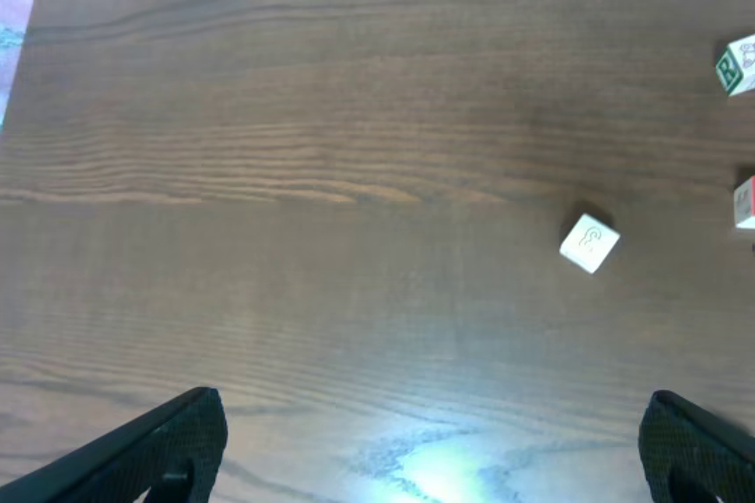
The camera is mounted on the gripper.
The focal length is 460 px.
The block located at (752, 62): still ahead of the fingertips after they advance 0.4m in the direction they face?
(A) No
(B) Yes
A
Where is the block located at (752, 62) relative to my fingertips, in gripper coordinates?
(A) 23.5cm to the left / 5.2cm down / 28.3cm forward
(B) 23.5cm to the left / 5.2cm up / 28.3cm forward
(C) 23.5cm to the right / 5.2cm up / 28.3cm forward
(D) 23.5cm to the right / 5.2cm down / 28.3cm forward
C
